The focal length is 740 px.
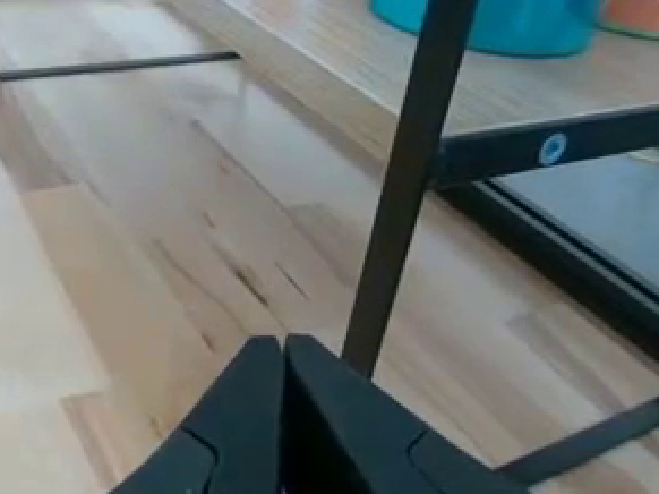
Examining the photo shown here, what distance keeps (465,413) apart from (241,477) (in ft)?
0.825

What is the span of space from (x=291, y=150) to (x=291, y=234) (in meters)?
0.095

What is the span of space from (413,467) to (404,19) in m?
0.155

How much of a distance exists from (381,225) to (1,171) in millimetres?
295

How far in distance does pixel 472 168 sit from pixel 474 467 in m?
0.092

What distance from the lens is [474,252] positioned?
40.3 cm

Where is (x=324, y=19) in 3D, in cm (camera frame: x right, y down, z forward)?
(-0.2, -6.2, 20.1)

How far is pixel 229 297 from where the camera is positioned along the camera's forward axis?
330 mm

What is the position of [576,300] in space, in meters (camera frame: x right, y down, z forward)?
(0.119, 0.026, 0.381)

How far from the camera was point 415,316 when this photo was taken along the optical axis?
347 millimetres

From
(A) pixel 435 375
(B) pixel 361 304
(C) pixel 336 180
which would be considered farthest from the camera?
(C) pixel 336 180

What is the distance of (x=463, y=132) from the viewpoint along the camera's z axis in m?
0.147

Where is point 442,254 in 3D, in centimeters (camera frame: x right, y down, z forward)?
(5.7, 0.4, 39.5)

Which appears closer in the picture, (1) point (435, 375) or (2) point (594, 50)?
(2) point (594, 50)

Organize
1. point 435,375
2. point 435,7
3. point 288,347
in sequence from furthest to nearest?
point 435,375, point 435,7, point 288,347

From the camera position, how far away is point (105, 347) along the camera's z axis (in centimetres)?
28.8

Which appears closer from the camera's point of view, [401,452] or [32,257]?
[401,452]

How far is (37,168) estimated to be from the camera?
38.9 cm

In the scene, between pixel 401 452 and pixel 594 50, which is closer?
pixel 401 452

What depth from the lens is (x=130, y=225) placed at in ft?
1.186

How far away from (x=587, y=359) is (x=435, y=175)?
22.9cm

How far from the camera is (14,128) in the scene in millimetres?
423

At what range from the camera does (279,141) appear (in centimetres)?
47.1
